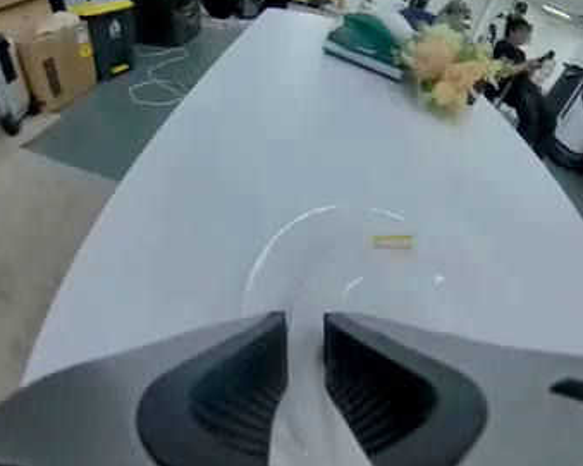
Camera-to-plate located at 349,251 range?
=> 196 mm
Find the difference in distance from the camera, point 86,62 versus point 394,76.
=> 897 mm
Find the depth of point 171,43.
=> 1970 mm
